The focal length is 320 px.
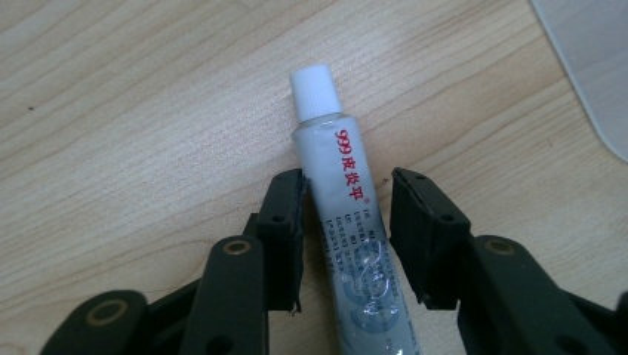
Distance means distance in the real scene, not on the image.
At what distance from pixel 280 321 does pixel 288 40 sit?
0.11 metres

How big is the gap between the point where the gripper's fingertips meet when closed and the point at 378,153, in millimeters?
28

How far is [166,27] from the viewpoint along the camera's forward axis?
0.13 meters

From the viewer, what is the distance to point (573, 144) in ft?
0.42

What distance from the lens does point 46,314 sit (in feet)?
0.42

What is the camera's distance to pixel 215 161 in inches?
5.04

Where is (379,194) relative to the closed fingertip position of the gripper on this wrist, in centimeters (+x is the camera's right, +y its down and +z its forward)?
(1.7, -0.1, 1.5)

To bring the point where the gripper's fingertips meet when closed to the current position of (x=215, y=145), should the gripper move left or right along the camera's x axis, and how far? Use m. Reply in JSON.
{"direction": "left", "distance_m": 0.049}

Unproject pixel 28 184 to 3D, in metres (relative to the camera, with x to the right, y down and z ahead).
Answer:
(-0.114, 0.003, 0.127)

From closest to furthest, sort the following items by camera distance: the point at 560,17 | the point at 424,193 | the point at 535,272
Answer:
the point at 535,272 < the point at 424,193 < the point at 560,17

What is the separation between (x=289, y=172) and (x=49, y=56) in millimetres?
110

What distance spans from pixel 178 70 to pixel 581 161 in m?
0.17

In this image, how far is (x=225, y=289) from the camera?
58mm

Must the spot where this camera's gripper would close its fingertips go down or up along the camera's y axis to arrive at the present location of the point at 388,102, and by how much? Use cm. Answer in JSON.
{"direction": "up", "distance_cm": 3.7}

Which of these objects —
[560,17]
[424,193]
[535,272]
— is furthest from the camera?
[560,17]

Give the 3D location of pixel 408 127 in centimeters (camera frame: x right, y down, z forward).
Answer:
(3.7, -2.0, 12.8)

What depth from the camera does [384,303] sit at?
0.09 meters

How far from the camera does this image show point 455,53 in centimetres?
12.8

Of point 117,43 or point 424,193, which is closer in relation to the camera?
point 424,193

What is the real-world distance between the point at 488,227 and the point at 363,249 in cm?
6.8

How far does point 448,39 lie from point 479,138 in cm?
4.1

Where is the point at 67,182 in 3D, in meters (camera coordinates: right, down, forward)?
(-0.099, 0.002, 0.127)

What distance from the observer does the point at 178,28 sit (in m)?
0.13

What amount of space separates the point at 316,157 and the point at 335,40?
0.05 m

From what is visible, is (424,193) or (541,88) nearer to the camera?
(424,193)

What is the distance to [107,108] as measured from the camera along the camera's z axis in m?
0.13
